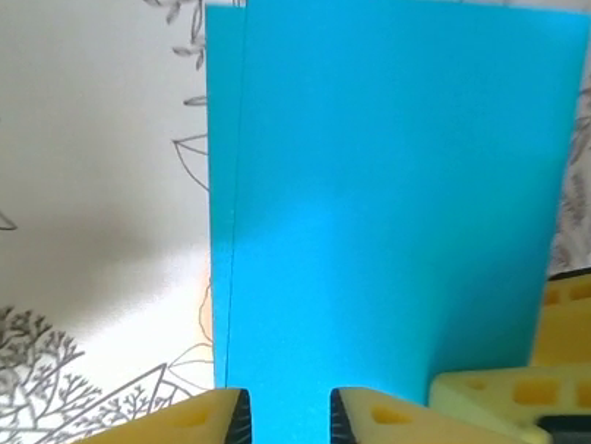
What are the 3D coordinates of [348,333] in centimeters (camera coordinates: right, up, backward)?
(1.3, -2.7, -13.9)

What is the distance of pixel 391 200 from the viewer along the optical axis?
0.133 metres

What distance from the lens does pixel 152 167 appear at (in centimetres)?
10.6

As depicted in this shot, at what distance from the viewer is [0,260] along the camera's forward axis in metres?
0.094

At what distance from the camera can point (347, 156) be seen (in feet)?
0.413

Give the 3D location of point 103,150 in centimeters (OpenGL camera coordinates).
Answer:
(-3.4, 1.3, -10.0)

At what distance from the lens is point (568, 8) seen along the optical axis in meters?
0.169

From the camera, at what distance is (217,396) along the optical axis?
86mm

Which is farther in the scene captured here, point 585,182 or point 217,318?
point 585,182

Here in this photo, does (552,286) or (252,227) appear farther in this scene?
(552,286)

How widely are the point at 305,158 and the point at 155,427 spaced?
65 mm

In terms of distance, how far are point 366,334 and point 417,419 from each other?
6.3 centimetres

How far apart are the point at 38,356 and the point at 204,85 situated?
0.191 ft

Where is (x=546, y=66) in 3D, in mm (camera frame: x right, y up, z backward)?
(59, 37, -134)

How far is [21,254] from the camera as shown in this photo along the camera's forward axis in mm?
96

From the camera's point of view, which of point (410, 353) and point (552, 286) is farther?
point (552, 286)

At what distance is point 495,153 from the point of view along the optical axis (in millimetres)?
137

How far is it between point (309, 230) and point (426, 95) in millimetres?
40

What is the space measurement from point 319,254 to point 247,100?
3.9cm

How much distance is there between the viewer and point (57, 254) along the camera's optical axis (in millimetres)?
99

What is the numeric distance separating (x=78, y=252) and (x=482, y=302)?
0.100m

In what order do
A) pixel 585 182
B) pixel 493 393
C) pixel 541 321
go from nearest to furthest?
pixel 493 393 < pixel 541 321 < pixel 585 182

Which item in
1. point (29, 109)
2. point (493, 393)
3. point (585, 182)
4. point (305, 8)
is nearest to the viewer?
point (29, 109)
